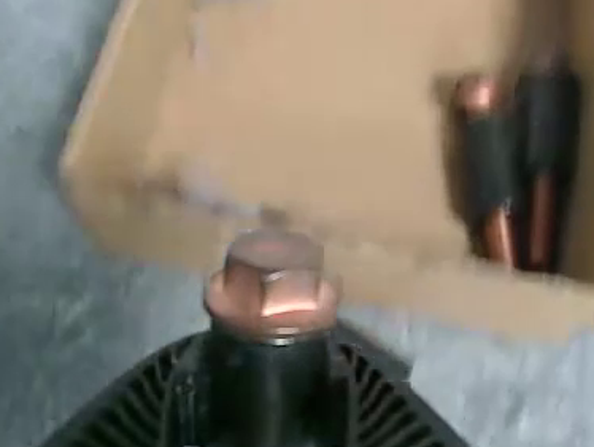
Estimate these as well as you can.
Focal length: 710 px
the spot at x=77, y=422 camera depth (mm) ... 98
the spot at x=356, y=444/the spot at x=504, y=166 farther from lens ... spot at x=504, y=166
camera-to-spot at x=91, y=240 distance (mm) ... 235
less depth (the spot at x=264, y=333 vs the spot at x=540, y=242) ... spot at x=264, y=333
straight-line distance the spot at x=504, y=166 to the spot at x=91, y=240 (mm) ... 137
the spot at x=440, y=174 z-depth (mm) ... 249
